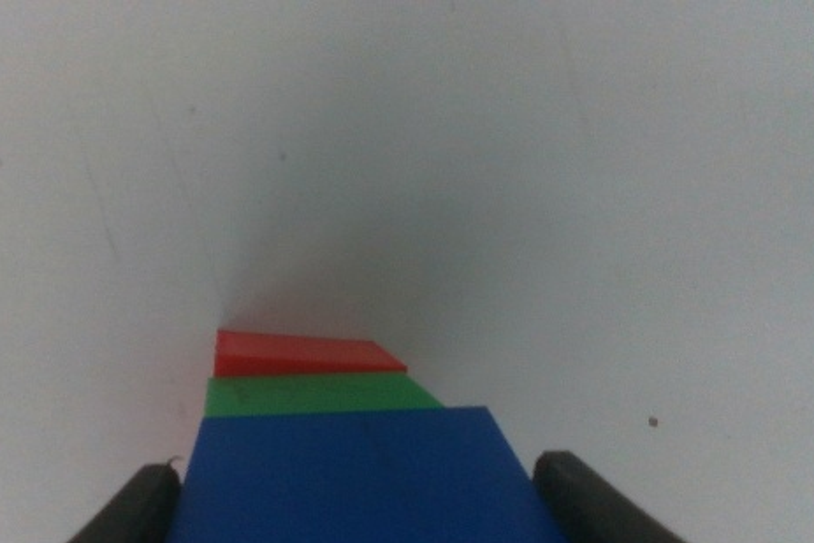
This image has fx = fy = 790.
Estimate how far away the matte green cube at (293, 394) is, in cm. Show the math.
Real size: about 5.7 cm
Edges: (205, 398), (421, 389)
Size in the image = sqrt((421 - 205)^2 + (398 - 389)^2) = 216 px
Distance = focal length * real size / size in the image = 790 * 5.7 / 216 = 20.8 cm
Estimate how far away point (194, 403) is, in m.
0.248
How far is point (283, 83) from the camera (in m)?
0.244
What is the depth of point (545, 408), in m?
0.266
